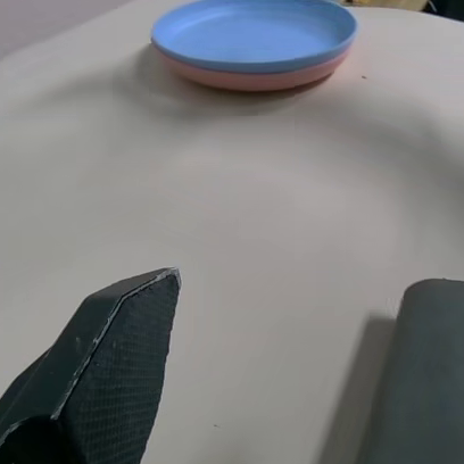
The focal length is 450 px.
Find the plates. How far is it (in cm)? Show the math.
Location: (255, 41)
Endpoints: (152, 32), (355, 32)
Size in pixels = 355 − 152 = 203 px
True size ≈ 19.8 cm
Depth = focal length × true size ÷ size in pixels = 450 × 19.8 ÷ 203 = 43.9 cm
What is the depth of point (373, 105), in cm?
37.9
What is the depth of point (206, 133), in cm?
35.0
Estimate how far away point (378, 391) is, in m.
0.168
